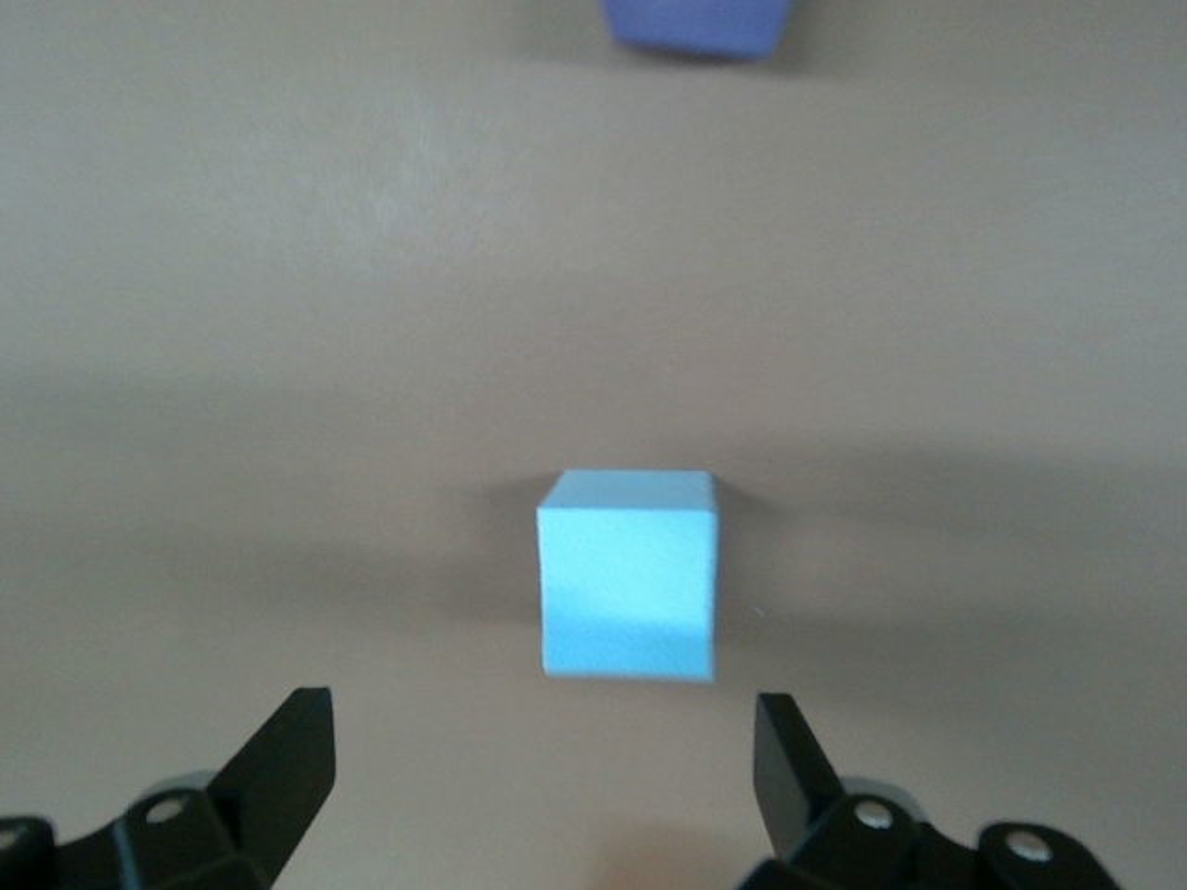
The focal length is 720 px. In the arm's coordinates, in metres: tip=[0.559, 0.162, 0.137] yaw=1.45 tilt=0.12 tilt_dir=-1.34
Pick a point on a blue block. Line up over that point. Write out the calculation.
Blue block: at (627, 536)
Where the gripper would land: (589, 592)
Offset right in the image ≈ 0.013 m
Offset up in the image ≈ 0.020 m
Image right, in the arm's axes = (cos(yaw), sin(yaw)) = (cos(1.45), sin(1.45)) = (0.121, 0.993)
Image up, in the arm's axes = (-sin(yaw), cos(yaw)) = (-0.993, 0.121)
Move = offset right × image right + offset up × image up = 0.013 × (0.121, 0.993) + 0.020 × (-0.993, 0.121) = (-0.018, 0.015) m
Target = tip + move = (0.559, 0.162) + (-0.018, 0.015) = (0.541, 0.177) m
Length of the move = √((-0.018)² + 0.015²) = 0.023 m
Lined up to begin with (within 0.02 m)? 0.023 ≥ 0.02, so no
